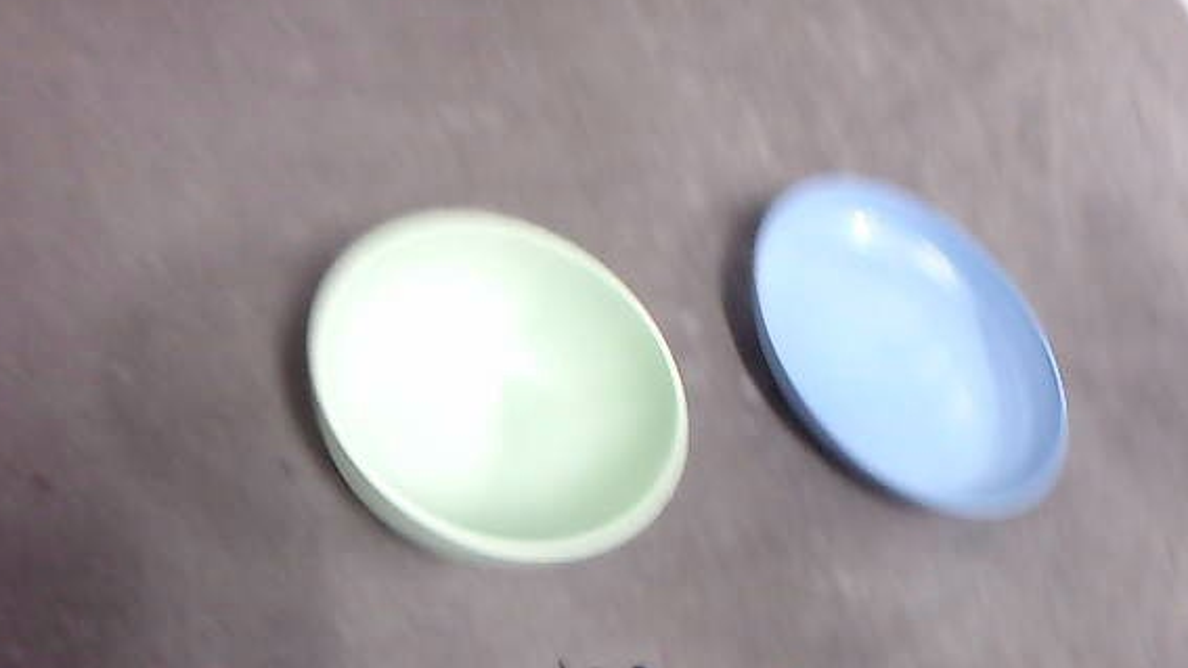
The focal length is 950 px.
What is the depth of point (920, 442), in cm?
49.0
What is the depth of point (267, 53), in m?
0.414
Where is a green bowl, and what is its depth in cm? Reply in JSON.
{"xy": [503, 407], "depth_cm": 37.6}
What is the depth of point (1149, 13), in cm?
92.1
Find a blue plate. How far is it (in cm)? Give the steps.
Position in the image: (904, 344)
Edges: (768, 212), (1047, 490)
Size in the image = √((1047 - 768)² + (490 - 212)²) = 394 px
Actual size ≈ 20.1 cm
Distance = focal length × actual size / size in the image = 950 × 20.1 / 394 = 48.5 cm
